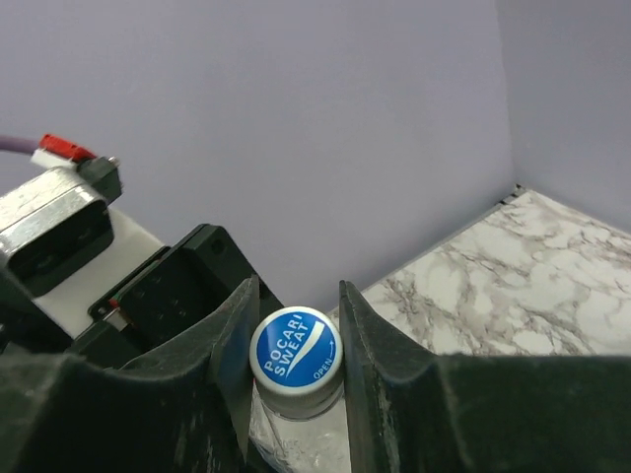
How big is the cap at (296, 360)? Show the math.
True size ≈ 3.5 cm
Endpoints: (296, 306), (296, 419)
Size in pixels = 419 − 306 = 113 px
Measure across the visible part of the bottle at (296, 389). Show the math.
True size ≈ 2.8 cm
Endpoints: (255, 390), (342, 389)
Size in pixels = √((342 − 255)² + (390 − 389)²) = 87 px
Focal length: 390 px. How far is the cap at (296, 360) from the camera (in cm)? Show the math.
Depth = focal length × true size ÷ size in pixels = 390 × 3.5 ÷ 113 = 12.1 cm
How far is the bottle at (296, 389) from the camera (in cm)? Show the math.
Depth = focal length × true size ÷ size in pixels = 390 × 2.8 ÷ 87 = 12.6 cm
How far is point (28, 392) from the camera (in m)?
0.036
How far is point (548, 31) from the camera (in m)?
0.574
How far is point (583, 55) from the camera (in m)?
0.549
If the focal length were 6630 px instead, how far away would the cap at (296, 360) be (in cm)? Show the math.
Depth = focal length × true size ÷ size in pixels = 6630 × 3.5 ÷ 113 = 205.4 cm
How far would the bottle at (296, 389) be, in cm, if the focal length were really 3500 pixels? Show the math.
Depth = focal length × true size ÷ size in pixels = 3500 × 2.8 ÷ 87 = 112.6 cm
